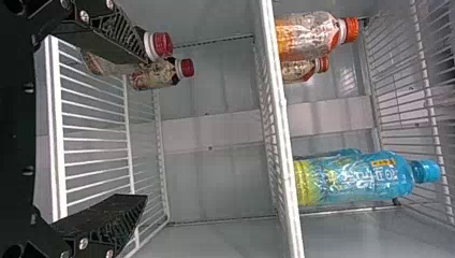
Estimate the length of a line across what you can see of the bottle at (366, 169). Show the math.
Actual size ≈ 6.2 cm
Opposite edges: (365, 154), (370, 199)
Size in pixels = √((370 - 365)² + (199 - 154)²) = 45 px
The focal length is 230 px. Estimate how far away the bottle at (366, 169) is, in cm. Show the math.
Distance from the camera = focal length × actual size / size in pixels = 230 × 6.2 / 45 = 31.7 cm
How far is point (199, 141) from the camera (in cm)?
62.2
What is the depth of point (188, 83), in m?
0.65
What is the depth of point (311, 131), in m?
0.59
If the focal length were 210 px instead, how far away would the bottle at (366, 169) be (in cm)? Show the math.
Distance from the camera = focal length × actual size / size in pixels = 210 × 6.2 / 45 = 28.9 cm
